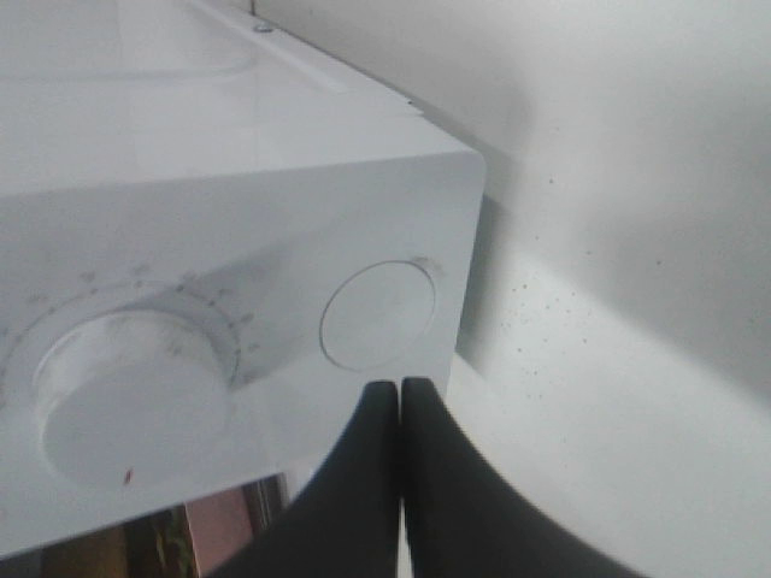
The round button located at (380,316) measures 3.4 cm across.
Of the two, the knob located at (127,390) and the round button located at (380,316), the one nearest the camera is the knob.
